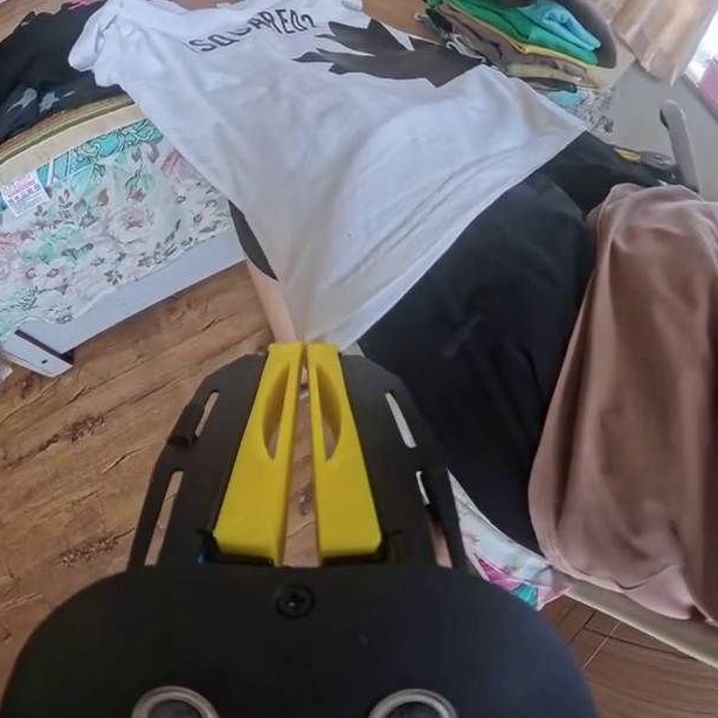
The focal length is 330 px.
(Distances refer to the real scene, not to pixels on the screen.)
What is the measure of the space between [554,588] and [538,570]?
31 mm

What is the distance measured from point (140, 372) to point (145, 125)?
564 mm

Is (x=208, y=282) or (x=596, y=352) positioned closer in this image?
(x=596, y=352)

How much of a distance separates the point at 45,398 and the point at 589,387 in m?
0.968

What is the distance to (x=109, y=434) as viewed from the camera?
59.8 cm

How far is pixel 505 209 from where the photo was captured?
203 millimetres

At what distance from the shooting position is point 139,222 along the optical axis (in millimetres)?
368

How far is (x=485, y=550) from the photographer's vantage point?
0.925 ft

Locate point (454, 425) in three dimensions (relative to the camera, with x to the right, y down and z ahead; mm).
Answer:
(60, 41, 203)

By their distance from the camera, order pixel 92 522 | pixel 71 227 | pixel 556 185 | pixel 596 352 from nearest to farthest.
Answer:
1. pixel 596 352
2. pixel 556 185
3. pixel 71 227
4. pixel 92 522

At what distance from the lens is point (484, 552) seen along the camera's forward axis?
283mm

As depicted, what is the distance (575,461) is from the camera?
16.3 cm

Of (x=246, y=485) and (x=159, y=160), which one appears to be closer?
(x=246, y=485)

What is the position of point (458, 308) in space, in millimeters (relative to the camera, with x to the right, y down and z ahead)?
(60, -29, 191)

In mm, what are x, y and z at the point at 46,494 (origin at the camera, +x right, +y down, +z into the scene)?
(-708, 335, 506)

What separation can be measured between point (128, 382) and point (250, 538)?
77.1 cm

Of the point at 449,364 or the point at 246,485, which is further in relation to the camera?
the point at 449,364

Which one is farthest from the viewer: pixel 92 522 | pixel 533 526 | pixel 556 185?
pixel 92 522

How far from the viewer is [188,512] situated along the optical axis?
0.061 metres

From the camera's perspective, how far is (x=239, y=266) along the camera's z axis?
0.801 meters

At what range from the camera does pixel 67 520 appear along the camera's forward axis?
0.509 m

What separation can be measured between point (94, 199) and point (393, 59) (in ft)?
1.484

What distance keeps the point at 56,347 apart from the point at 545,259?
0.835 metres
